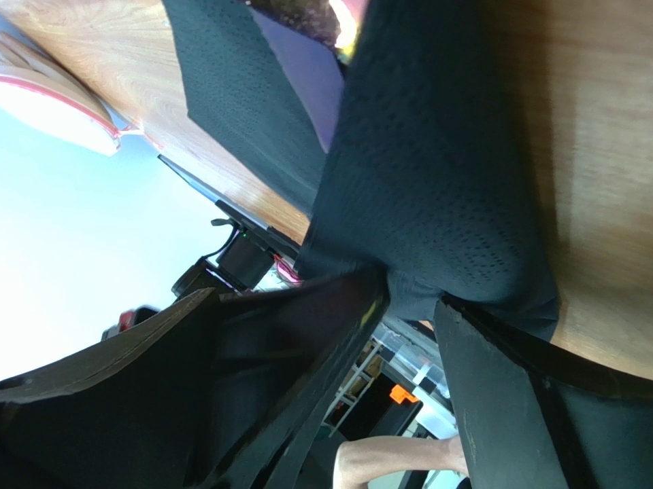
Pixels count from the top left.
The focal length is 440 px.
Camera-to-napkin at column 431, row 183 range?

79 millimetres

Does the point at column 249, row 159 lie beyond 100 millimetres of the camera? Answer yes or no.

yes

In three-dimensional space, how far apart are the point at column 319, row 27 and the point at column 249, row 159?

144 millimetres

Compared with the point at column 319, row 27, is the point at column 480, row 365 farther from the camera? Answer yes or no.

yes

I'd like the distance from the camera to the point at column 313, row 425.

147 millimetres

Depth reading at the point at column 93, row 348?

93 millimetres

